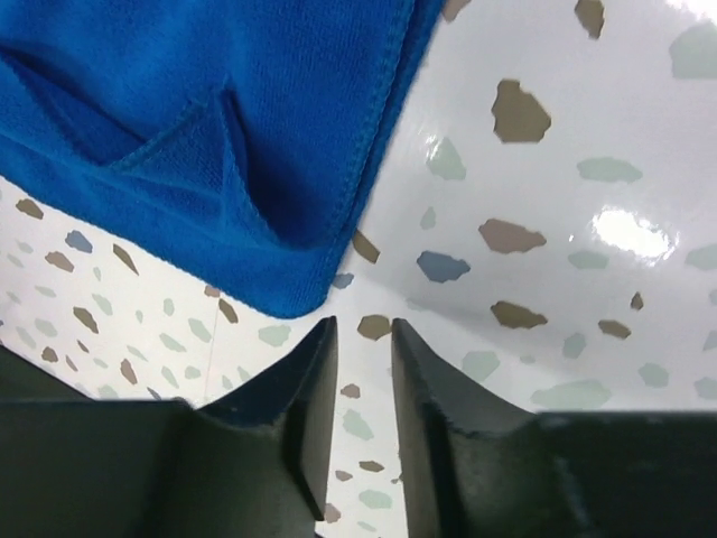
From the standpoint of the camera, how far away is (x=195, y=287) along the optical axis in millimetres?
212

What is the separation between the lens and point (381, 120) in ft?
0.462

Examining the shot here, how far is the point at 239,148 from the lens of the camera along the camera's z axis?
0.145m

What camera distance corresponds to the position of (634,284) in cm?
13.8

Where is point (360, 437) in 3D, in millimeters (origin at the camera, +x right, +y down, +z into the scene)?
(-4, 82, 222)

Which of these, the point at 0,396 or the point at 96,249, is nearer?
the point at 96,249

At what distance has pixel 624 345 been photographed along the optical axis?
14.9cm

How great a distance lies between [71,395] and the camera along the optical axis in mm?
311

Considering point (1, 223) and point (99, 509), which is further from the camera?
point (1, 223)

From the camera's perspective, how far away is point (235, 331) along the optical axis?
217 millimetres

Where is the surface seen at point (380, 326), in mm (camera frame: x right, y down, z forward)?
(5, 21, 183)

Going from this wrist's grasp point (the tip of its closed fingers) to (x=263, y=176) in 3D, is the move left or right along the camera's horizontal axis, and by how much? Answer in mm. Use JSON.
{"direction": "left", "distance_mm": 35}

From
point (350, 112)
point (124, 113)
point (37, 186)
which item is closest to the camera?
point (350, 112)

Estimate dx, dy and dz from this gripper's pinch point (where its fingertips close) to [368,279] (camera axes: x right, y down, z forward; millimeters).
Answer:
(2, -16, 24)

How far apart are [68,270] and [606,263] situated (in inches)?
10.40

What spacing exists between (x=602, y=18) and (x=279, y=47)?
9.0 cm

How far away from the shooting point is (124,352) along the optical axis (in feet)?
0.863

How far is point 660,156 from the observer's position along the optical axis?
0.119 meters

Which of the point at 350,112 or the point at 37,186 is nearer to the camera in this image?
the point at 350,112

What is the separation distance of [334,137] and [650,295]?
0.113 metres

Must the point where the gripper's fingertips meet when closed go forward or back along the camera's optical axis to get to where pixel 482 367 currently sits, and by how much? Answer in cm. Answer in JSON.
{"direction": "forward", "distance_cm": 2.5}

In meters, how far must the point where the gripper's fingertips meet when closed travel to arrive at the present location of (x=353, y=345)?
0.046

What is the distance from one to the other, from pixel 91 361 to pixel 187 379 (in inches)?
3.20

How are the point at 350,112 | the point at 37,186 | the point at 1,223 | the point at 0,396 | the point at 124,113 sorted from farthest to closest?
the point at 0,396
the point at 1,223
the point at 37,186
the point at 124,113
the point at 350,112

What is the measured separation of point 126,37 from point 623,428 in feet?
0.617

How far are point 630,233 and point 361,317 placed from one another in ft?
0.334

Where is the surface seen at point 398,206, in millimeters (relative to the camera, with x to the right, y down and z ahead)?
(11, -24, 154)
